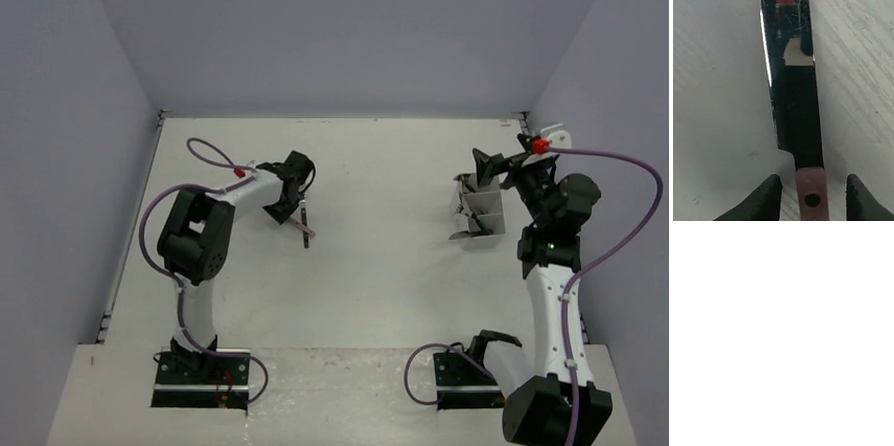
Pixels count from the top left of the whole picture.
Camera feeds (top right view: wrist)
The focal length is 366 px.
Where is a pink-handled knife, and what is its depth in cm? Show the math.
Pixel: (804, 130)
Opposite edges: (778, 141), (820, 137)
Size in the image = √((820 - 778)² + (141 - 137)²) = 42 px
Actual size ≈ 1.6 cm
Distance from the camera = focal length × actual size / size in the image = 366 × 1.6 / 42 = 13.9 cm
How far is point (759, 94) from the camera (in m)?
0.138
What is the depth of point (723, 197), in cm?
15.1
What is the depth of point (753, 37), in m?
0.130
